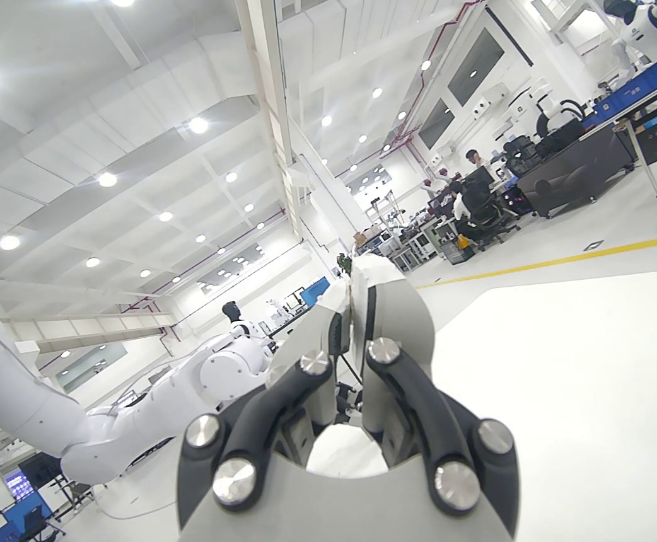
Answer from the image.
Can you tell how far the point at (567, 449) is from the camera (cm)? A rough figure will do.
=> Approximately 25 centimetres
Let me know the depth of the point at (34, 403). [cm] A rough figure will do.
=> Approximately 46 centimetres
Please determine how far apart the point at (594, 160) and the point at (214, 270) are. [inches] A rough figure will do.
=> Approximately 263 inches
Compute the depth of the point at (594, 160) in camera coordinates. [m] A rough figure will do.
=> Approximately 3.05 metres
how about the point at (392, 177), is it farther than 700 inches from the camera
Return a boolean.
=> False
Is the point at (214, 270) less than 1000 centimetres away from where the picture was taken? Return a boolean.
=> True
